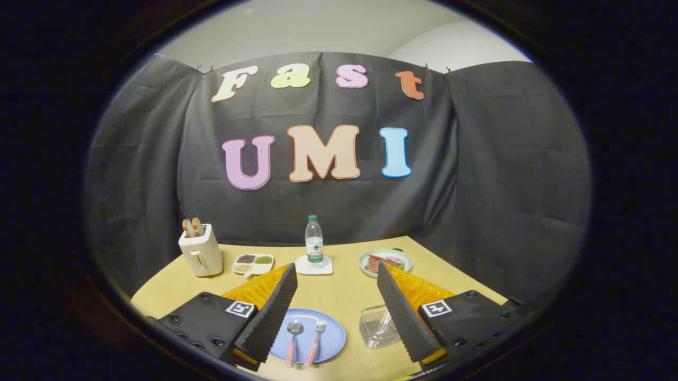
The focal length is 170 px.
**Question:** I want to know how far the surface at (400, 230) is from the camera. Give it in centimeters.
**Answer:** 94.2

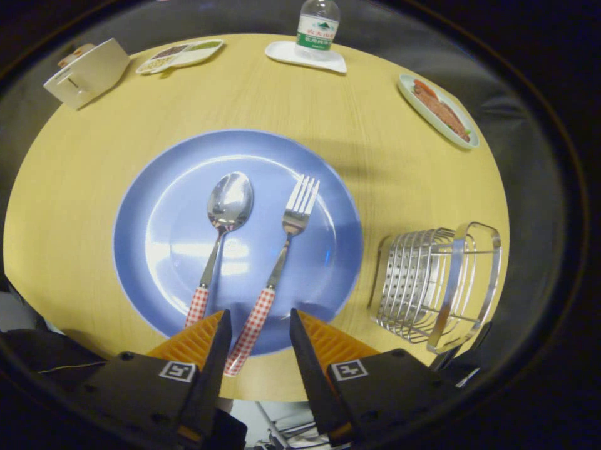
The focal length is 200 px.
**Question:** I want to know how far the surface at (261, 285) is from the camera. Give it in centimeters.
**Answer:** 15.3

